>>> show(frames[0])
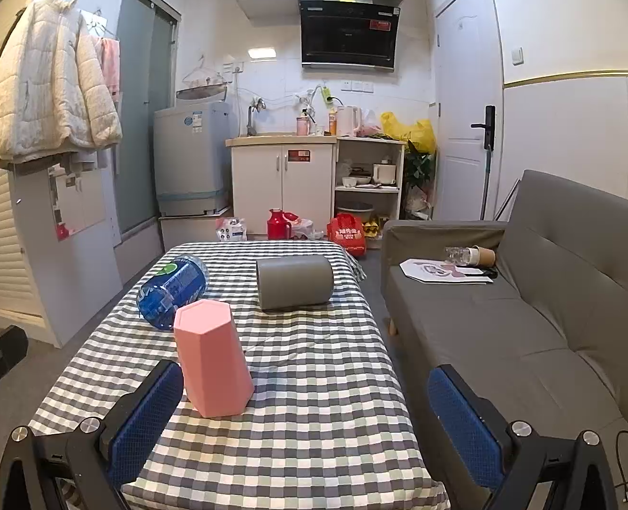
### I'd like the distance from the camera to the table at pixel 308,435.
8.4 inches

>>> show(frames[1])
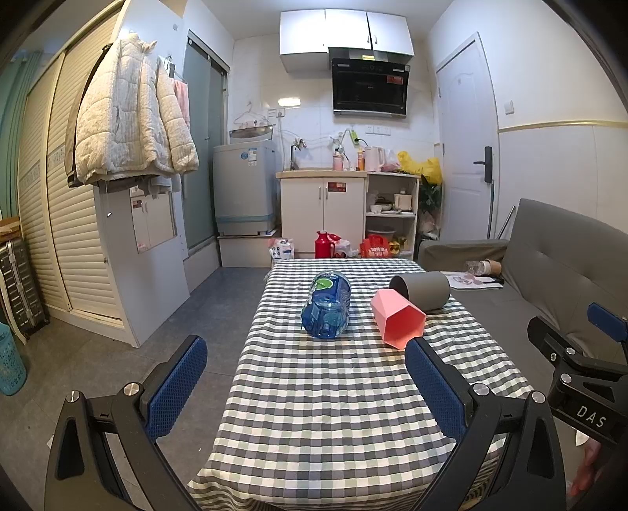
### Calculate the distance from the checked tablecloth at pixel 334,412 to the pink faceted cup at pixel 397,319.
5.8 inches

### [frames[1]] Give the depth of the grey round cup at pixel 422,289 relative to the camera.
14.3 inches

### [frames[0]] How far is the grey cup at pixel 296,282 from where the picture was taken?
15.2 inches

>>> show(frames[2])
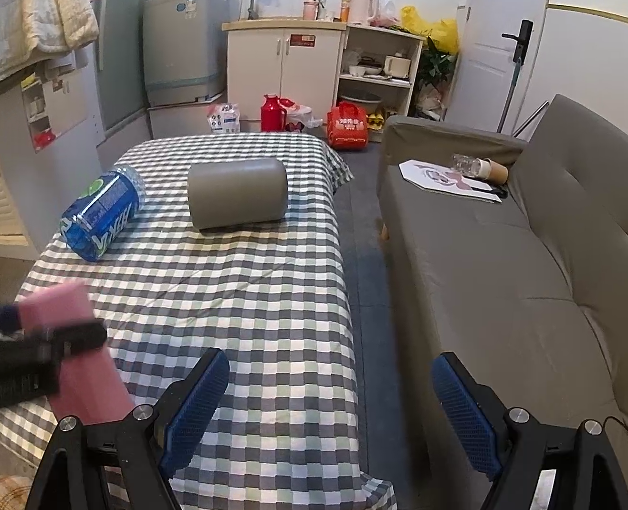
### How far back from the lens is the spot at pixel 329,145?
65.6 inches

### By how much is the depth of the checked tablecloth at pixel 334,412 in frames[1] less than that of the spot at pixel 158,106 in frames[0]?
63.7 inches

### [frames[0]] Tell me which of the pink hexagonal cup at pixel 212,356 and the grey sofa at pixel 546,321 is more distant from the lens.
the grey sofa

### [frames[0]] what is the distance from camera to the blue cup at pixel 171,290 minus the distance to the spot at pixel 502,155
-34.0 inches

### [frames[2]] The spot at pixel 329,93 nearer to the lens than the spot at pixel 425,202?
nope

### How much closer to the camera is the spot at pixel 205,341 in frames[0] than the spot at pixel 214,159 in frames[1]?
62.0 inches

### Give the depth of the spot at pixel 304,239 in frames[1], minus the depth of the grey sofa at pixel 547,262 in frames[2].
55.8 inches

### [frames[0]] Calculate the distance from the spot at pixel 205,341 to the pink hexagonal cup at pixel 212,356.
0.6 inches

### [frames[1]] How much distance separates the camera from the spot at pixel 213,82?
65.1 inches

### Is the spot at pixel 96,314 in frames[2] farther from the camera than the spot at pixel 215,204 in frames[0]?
nope

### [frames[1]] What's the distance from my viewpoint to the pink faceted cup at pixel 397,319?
11.8 inches

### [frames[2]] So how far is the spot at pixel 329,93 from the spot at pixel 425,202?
48.8 inches

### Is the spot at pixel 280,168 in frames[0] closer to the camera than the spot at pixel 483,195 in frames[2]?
nope

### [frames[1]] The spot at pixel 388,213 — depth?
78.4 inches

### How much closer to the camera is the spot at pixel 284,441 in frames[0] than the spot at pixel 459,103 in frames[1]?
44.4 inches

